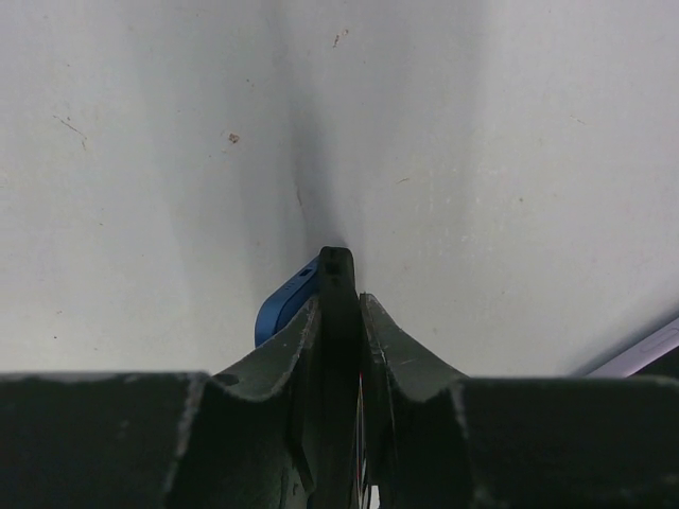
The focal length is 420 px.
Give me the range from the camera to the surface at (x=480, y=314).
(A) 392 millimeters (B) 205 millimeters
B

Give me the range from the camera to the surface at (x=44, y=169).
(A) 133 millimeters (B) 187 millimeters
B

Give me the range from the camera to the surface at (x=646, y=212).
(A) 187 millimeters (B) 64 millimeters (C) 109 millimeters (D) 320 millimeters
A

Give me the range from the camera to the surface at (x=330, y=232).
(A) 71 millimeters (B) 193 millimeters (C) 117 millimeters
B

Give me the range from the camera to the surface at (x=462, y=121).
(A) 377 millimeters (B) 176 millimeters
B

